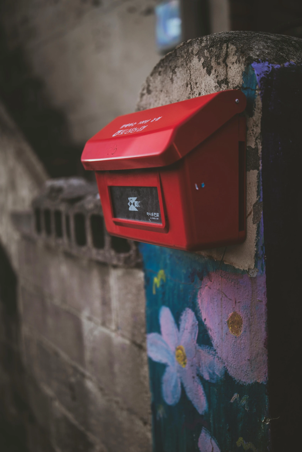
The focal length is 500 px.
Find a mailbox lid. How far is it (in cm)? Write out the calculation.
Position in the image: (160, 133)
Opposite edges: (83, 161), (246, 100)
Apparent size = √((246 - 83)² + (161 - 100)²) = 174 px
Actual size ≈ 31.6 cm
Depth = focal length × actual size / apparent size = 500 × 31.6 / 174 = 90.8 cm
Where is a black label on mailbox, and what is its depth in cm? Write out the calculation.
Position in the image: (136, 203)
Opposite edges: (111, 196), (160, 210)
Apparent size = √((160 - 111)² + (210 - 196)²) = 51 px
Actual size ≈ 10.4 cm
Depth = focal length × actual size / apparent size = 500 × 10.4 / 51 = 102.0 cm
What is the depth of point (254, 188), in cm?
94.4
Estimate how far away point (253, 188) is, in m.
0.944
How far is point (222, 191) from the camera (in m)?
0.925
